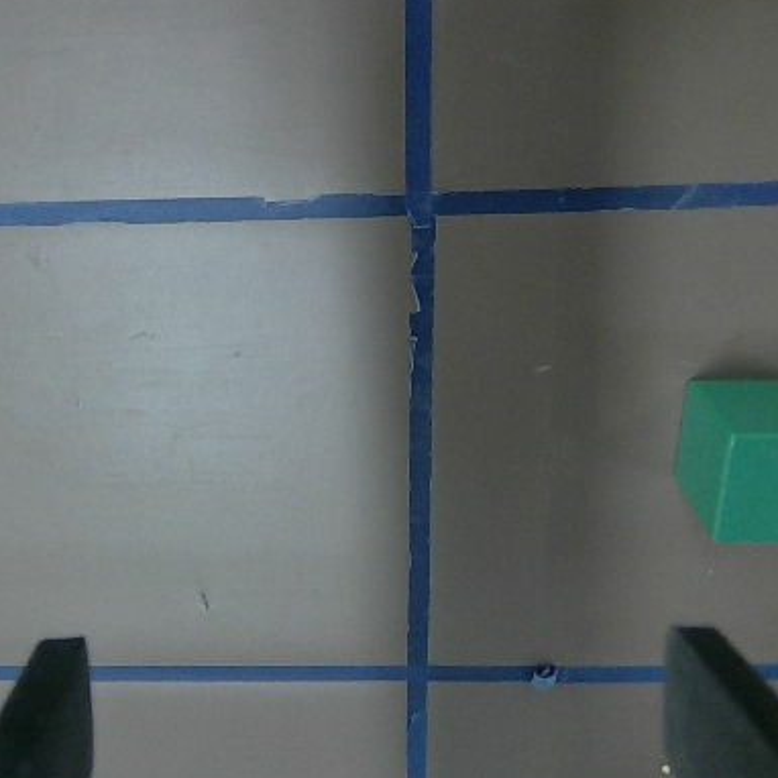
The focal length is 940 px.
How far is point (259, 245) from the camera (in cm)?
38.8
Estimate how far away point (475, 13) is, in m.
0.351
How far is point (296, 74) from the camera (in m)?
0.362
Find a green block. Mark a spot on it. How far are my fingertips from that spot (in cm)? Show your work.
Where the fingertips would meet: at (370, 654), depth ≈ 16.0 cm
Green block: at (768, 455), depth ≈ 35.8 cm
Forward = object depth - fingertip depth = 35.8 - 16.0 = 19.8 cm
Right of the fingertips ≈ 16.7 cm
Down from the fingertips ≈ -0.4 cm
Straight-line distance = √(forward² + right² + down²) = √(19.8² + 16.7² + (-0.4)²) = 25.9 cm
